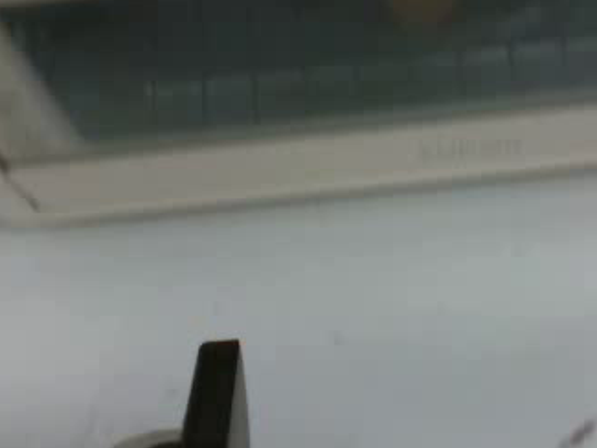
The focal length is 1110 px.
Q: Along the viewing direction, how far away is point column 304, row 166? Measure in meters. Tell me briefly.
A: The z-distance from the camera to point column 304, row 166 is 0.487 meters.
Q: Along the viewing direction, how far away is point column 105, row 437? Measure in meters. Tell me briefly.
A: The z-distance from the camera to point column 105, row 437 is 0.487 meters.
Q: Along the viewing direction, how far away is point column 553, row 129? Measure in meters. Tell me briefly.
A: The z-distance from the camera to point column 553, row 129 is 0.469 meters.
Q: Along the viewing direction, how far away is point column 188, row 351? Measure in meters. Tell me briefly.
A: The z-distance from the camera to point column 188, row 351 is 0.497 meters.
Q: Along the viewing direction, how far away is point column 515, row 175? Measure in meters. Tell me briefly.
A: The z-distance from the camera to point column 515, row 175 is 0.505 meters.
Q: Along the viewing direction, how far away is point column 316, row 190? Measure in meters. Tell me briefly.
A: The z-distance from the camera to point column 316, row 190 is 0.506 meters.
